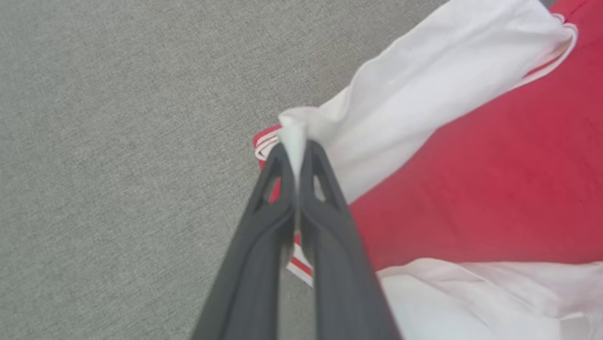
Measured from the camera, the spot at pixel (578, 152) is 22.8 centimeters away.
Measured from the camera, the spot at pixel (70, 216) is 24.3 centimeters away.
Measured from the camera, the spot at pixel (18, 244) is 24.2 centimeters away.
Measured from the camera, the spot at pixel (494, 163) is 23.0 centimeters away.
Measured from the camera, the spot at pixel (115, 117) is 25.8 centimeters away.
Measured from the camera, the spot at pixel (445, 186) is 22.8 centimeters away.
